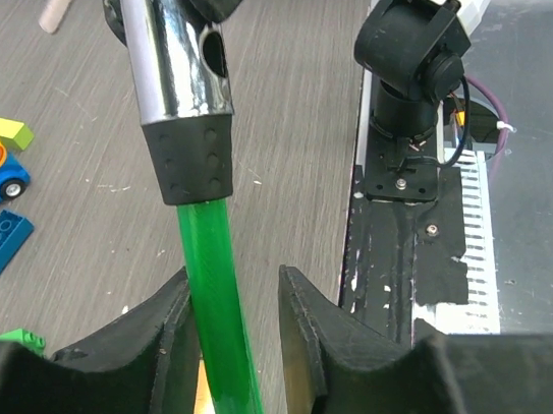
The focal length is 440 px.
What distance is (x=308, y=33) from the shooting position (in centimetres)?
59.4

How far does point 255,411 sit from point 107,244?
0.357 metres

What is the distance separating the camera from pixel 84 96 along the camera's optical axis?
0.560 meters

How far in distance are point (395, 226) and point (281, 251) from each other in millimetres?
111

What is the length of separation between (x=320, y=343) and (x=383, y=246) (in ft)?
1.148

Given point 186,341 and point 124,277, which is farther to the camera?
point 124,277

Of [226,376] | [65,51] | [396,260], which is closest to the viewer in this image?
[226,376]

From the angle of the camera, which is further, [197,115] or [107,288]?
[107,288]

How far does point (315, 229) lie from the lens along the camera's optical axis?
43.2cm

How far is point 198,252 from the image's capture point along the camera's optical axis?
10.5 centimetres

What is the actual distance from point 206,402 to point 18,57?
56.3cm

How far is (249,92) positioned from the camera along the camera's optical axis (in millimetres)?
542

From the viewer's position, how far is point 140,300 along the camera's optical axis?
1.321 feet

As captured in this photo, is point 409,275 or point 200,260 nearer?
point 200,260

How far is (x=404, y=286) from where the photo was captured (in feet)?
1.291

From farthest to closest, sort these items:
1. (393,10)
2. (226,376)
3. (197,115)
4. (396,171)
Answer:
(396,171)
(393,10)
(226,376)
(197,115)

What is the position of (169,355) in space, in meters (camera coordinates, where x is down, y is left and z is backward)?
(0.027, 0.019, -0.077)

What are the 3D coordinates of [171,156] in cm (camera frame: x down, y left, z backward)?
(-1.1, 2.3, -9.4)

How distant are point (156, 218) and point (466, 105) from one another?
34.2cm

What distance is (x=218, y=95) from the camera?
0.306 ft

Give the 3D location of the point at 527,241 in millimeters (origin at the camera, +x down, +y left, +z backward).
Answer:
(31, -224, -408)

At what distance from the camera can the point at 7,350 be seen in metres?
0.032

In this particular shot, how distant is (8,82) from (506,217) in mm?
634
